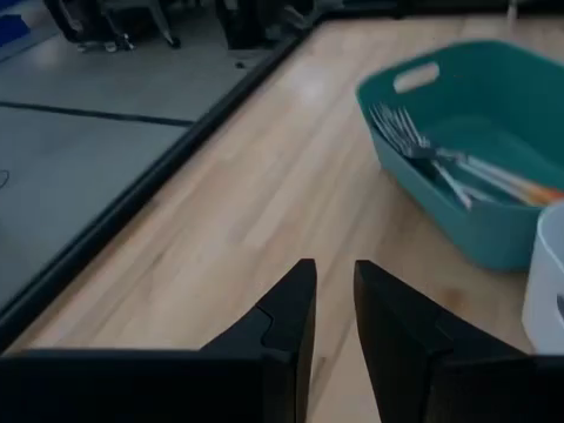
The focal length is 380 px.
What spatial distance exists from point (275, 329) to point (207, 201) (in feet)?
1.103

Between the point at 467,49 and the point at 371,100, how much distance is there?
11.6 cm

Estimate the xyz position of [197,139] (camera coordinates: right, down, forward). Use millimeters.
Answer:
(-102, -88, 472)

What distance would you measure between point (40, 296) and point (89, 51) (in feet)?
14.142

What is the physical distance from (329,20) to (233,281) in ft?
1.883

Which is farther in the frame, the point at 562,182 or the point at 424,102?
the point at 424,102

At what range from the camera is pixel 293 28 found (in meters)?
0.665

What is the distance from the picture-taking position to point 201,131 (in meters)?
0.477

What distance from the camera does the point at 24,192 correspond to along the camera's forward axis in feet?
7.097

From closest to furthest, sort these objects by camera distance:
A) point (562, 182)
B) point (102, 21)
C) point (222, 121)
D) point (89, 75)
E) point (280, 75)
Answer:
1. point (562, 182)
2. point (222, 121)
3. point (280, 75)
4. point (89, 75)
5. point (102, 21)

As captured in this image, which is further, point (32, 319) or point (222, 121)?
point (222, 121)

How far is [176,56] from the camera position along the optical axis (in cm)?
327.4

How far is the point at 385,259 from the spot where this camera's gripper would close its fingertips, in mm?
194

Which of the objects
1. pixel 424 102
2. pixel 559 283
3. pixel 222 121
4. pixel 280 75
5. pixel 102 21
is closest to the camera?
pixel 559 283

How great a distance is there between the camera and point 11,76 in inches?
148.60

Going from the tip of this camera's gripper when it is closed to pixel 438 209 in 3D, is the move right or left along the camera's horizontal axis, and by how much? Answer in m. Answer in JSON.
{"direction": "right", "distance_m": 0.101}

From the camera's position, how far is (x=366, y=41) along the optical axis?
0.593 metres

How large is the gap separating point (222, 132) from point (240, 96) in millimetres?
77

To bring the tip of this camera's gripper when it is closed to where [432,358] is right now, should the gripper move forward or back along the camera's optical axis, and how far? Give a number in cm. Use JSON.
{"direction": "back", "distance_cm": 5.1}

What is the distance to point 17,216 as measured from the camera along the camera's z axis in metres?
2.001

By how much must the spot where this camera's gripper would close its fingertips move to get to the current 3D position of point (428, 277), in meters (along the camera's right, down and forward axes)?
(0.090, 0.028, 0.161)

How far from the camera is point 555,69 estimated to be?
0.964 ft

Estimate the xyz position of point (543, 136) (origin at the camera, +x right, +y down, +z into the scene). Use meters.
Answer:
(0.229, -0.065, 0.317)

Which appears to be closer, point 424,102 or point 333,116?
point 424,102

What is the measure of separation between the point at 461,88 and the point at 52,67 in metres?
4.315

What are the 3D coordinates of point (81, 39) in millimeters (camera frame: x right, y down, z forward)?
(-2032, -1752, 3989)

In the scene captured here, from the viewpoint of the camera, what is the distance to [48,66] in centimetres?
381.0
